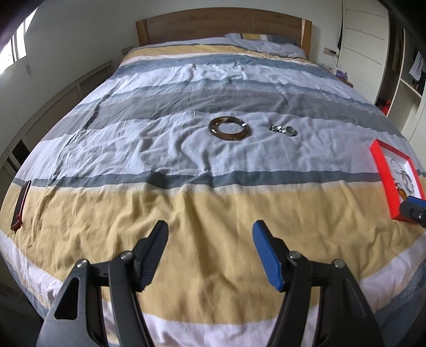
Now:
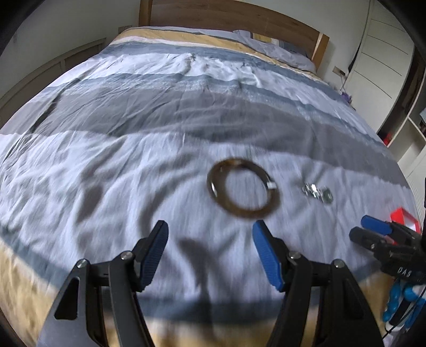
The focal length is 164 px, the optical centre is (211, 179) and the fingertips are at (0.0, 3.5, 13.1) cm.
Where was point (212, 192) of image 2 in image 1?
[211, 131]
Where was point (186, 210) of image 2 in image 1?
[198, 139]
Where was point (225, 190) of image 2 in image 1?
[218, 130]
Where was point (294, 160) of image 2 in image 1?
[263, 115]
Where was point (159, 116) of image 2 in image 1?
[178, 106]
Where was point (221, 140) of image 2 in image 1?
[215, 111]
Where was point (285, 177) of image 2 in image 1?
[255, 122]
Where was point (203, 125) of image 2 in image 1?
[205, 105]
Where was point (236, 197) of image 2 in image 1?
[224, 132]
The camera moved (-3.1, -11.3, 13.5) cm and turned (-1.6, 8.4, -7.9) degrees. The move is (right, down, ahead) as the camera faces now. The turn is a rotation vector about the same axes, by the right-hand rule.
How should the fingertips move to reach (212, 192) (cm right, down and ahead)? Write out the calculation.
In image 1: (211, 131)
Lens distortion: small
With the camera's turn undone = (211, 131) rotated by (1.6, -8.4, 7.9) degrees = (194, 124)
Shift in y = 124 − 192 = -68 px
Pixels from centre = 124 − 179 = -55 px
Depth = (focal length × move down − pixels from centre × move ahead) ÷ shift = (164 × (-11.3) − (-55) × 13.5) ÷ (-68) = (-1853.2 − (-742.5)) ÷ (-68) = -1110.7 ÷ (-68) = 16.3 cm
Right of the camera = (x − centre x) × depth ÷ focal length = (212 − 211) × 16.3 ÷ 164 = 0.1 cm
Down from the camera = (y − centre y) × depth ÷ focal length = (192 − 179) × 16.3 ÷ 164 = 1.3 cm
Offset = (right, down, depth) − fingertips = (0.1, 1.3, 16.3) − (0.0, 3.5, 13.1) = (0.1, -2.2, 3.2) cm
Would the fingertips close on that exact spot? no
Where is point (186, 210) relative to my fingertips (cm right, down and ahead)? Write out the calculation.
In image 1: (198, 139)
Lens distortion: small
With the camera's turn undone = (198, 139) rotated by (1.6, -8.4, 7.9) degrees = (179, 130)
Shift in y = 130 − 210 = -80 px
Pixels from centre = 130 − 179 = -49 px
Depth = (focal length × move down − pixels from centre × move ahead) ÷ shift = (164 × (-11.3) − (-49) × 13.5) ÷ (-80) = (-1853.2 − (-661.5)) ÷ (-80) = -1191.7 ÷ (-80) = 14.9 cm
Right of the camera = (x − centre x) × depth ÷ focal length = (186 − 211) × 14.9 ÷ 164 = -2.3 cm
Down from the camera = (y − centre y) × depth ÷ focal length = (210 − 179) × 14.9 ÷ 164 = 2.8 cm
Offset = (right, down, depth) − fingertips = (-2.3, 2.8, 14.9) − (0.0, 3.5, 13.1) = (-2.3, -0.7, 1.8) cm
Would the fingertips close on that exact spot? no
